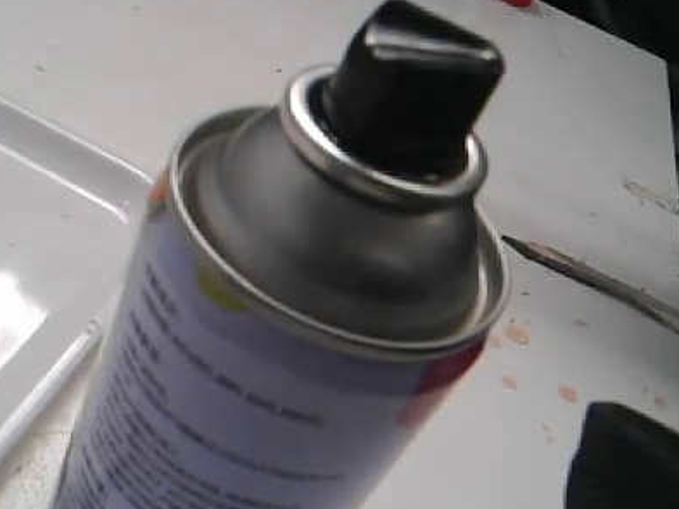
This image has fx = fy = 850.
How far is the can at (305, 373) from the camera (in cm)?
13.3
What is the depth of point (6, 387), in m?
0.240
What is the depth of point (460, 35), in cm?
11.8
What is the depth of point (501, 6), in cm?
60.9
